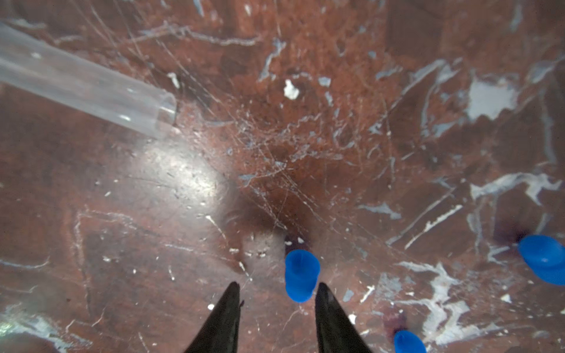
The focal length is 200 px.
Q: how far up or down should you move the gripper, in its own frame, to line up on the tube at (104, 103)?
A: You'd move 7.8 cm up.
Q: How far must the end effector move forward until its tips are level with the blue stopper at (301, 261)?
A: Approximately 0.6 cm.
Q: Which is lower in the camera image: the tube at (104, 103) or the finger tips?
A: In the camera image, the finger tips appear lower than the tube at (104, 103).
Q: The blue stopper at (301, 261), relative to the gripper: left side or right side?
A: Right!
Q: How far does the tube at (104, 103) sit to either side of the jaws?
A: 6.3 cm left or so.
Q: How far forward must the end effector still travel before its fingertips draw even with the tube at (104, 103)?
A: 1.3 cm along the approach axis.
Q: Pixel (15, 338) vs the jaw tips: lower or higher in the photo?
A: In the photo, pixel (15, 338) appears lower than the jaw tips.
